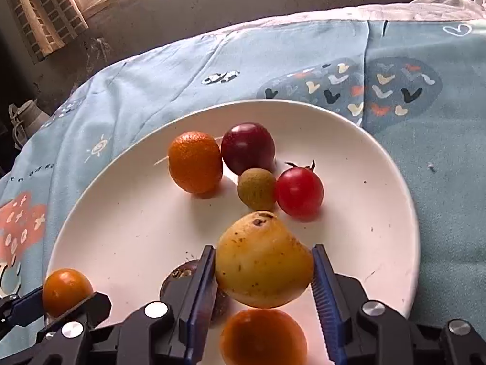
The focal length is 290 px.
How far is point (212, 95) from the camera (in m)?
0.33
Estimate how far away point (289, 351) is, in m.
0.11
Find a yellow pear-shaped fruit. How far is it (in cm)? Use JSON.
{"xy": [263, 260], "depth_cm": 9.9}
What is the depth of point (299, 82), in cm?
26.0
